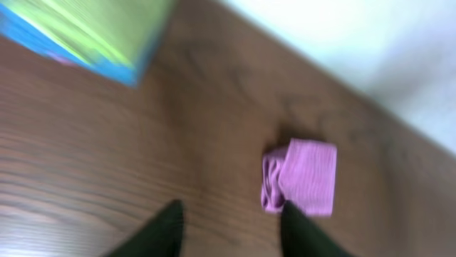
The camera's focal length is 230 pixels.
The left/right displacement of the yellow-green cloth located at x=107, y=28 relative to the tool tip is 11.2 cm to the left.
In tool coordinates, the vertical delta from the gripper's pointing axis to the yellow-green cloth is 6.2 cm up.
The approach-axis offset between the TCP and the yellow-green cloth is 15.8 cm.
